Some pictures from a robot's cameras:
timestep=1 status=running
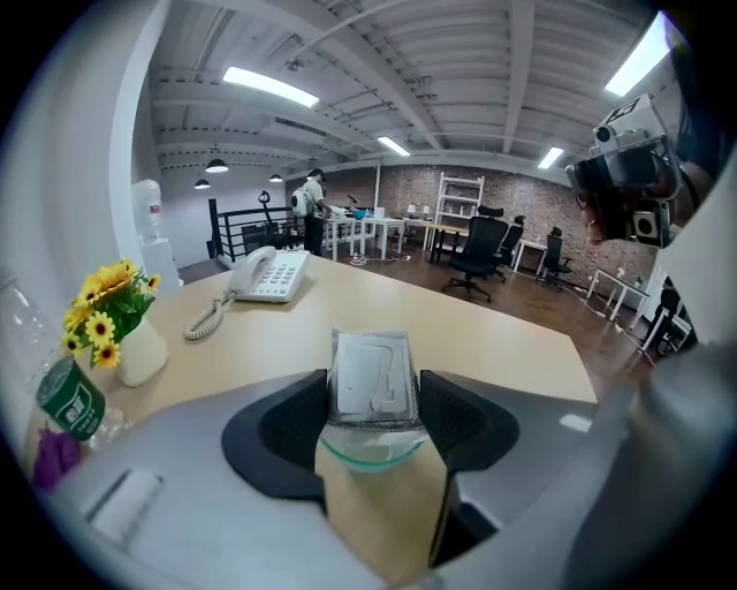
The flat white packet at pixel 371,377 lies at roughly 0.1 meters from the camera.
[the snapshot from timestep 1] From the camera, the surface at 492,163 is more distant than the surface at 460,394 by 3.2 meters.
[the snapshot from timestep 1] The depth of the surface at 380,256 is 3.7 meters.
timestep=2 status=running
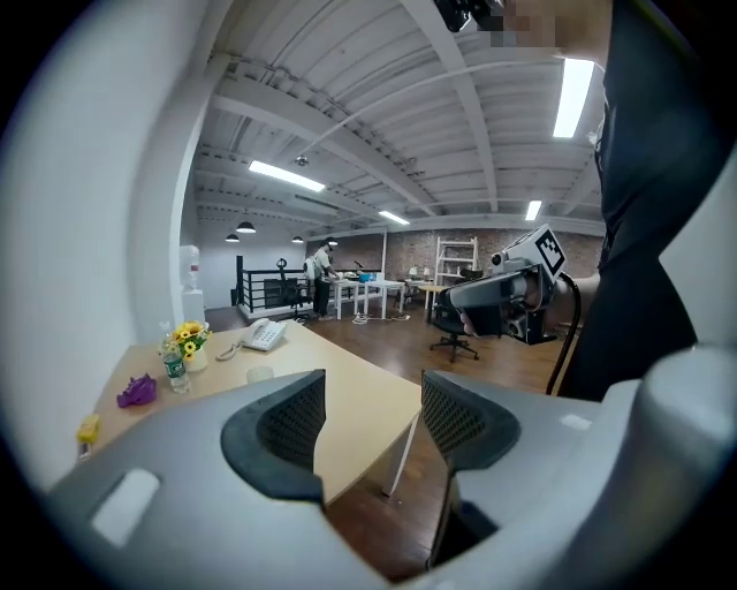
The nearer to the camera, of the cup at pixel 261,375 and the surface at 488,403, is the surface at 488,403.
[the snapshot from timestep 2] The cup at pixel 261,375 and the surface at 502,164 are 3.7 meters apart.
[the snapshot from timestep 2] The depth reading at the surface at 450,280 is 4.6 meters.
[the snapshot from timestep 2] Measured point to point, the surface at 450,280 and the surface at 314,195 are 4.2 meters apart.
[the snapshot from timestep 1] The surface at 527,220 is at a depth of 3.3 meters.
